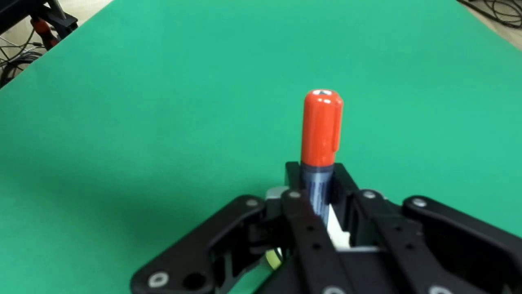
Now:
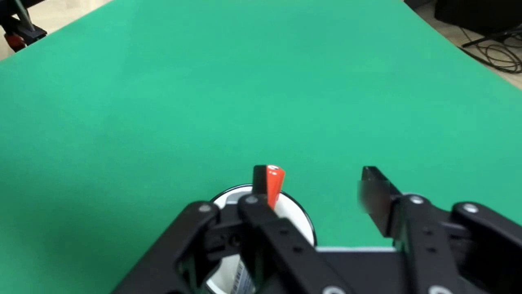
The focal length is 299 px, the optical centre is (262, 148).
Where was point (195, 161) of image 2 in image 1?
[243, 148]
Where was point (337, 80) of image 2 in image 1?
[365, 60]
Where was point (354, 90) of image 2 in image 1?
[381, 70]
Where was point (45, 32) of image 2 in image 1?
[75, 20]
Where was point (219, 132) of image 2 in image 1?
[261, 119]
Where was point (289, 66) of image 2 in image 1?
[319, 47]
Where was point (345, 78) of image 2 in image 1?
[372, 58]
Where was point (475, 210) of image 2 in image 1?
on the gripper
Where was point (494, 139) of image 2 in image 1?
[511, 115]
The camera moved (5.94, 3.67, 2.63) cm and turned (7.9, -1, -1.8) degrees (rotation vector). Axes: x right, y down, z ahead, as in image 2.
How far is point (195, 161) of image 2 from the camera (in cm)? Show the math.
Match in image 1: (243, 148)
Lens distortion: small
Without the rotation = (243, 148) rotated by (-7.9, 1, 1.8) degrees = (247, 189)
Parallax in x = 247 - 195 = 52 px
Pixels from centre = 247 - 262 = -15 px
Depth = (focal length * move right - pixels from centre * move ahead) / parallax = (299 * 5.94 - (-15) * 2.63) / 52 = (1776.06 - (-39.45)) / 52 = 1815.51 / 52 = 34.9 cm
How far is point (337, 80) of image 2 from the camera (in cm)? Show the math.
Match in image 1: (365, 60)
Lens distortion: small
Without the rotation = (365, 60) rotated by (-7.9, 1, 1.8) degrees = (370, 106)
Parallax in x = 370 - 337 = 33 px
Pixels from centre = 370 - 262 = 108 px
Depth = (focal length * move right - pixels from centre * move ahead) / parallax = (299 * 5.94 - 108 * 2.63) / 33 = (1776.06 - 284.04) / 33 = 1492.02 / 33 = 45.2 cm
